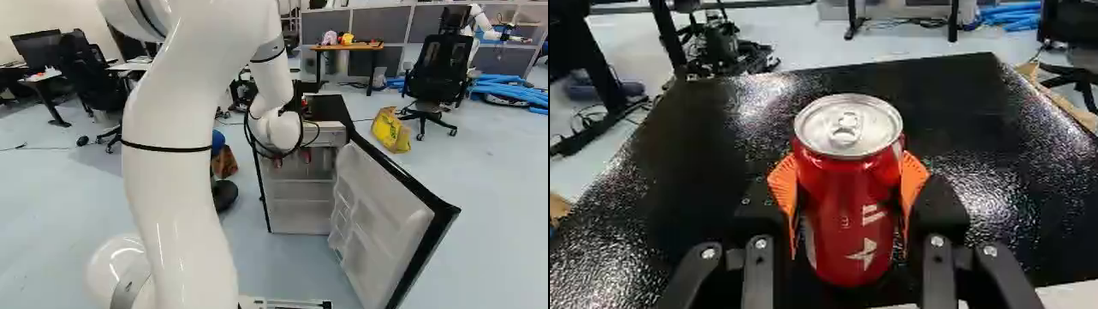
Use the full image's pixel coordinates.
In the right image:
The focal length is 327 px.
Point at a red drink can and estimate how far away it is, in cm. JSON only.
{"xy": [853, 198], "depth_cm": 16.5}
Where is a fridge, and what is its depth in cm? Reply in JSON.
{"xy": [1011, 129], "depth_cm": 32.4}
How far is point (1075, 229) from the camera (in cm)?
22.3
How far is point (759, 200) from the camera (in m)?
0.148
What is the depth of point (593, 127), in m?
1.776
